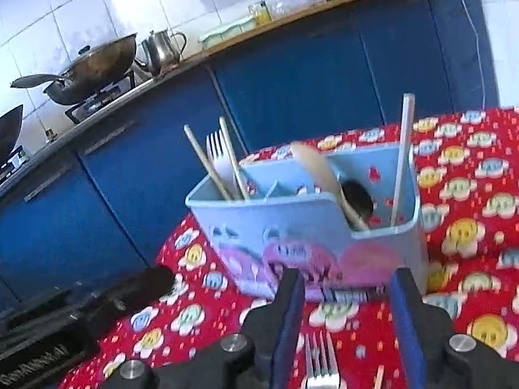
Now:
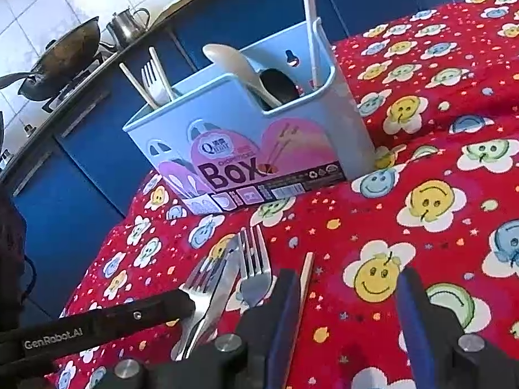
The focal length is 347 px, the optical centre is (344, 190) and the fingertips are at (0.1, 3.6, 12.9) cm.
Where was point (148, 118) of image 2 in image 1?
[222, 206]
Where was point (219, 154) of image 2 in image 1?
[294, 257]
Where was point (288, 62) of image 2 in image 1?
[370, 178]
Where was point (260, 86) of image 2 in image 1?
[343, 199]
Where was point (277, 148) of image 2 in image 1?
[354, 264]
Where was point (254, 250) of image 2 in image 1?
[321, 353]
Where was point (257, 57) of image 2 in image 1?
[340, 165]
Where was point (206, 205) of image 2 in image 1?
[261, 290]
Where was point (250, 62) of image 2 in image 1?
[333, 170]
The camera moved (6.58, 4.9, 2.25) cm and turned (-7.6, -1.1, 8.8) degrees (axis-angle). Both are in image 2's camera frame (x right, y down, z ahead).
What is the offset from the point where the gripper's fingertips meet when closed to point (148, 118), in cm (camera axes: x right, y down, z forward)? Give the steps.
Match in image 1: (222, 206)
Lens distortion: too large to triangulate
Estimated depth ≈ 24.0 cm
Right of the camera ≈ -15.6 cm
Down from the camera ≈ -5.7 cm
Offset = (right, down, depth) - fingertips = (-15.6, -5.7, 24.0) - (0.1, 3.6, 12.9) = (-15.7, -9.3, 11.1) cm
Between the fingers? no
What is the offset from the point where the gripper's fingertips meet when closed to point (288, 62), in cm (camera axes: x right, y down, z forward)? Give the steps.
Match in image 1: (370, 178)
Lens distortion: small
Without the rotation = (370, 178) rotated by (7.6, 1.1, -8.8) degrees = (371, 127)
Disparity in x = 371 - 288 = 83 px
Pixels from centre = 371 - 344 = 27 px
Depth = (focal length × move right - pixels from centre × move ahead) / disparity = (347 × 6.58 - 27 × 2.25) / 83 = (2283.26 - 60.75) / 83 = 2222.51 / 83 = 26.8 cm
Right of the camera ≈ -4.6 cm
Down from the camera ≈ -10.5 cm
Offset = (right, down, depth) - fingertips = (-4.6, -10.5, 26.8) - (0.1, 3.6, 12.9) = (-4.7, -14.1, 13.9) cm
Between the fingers? no
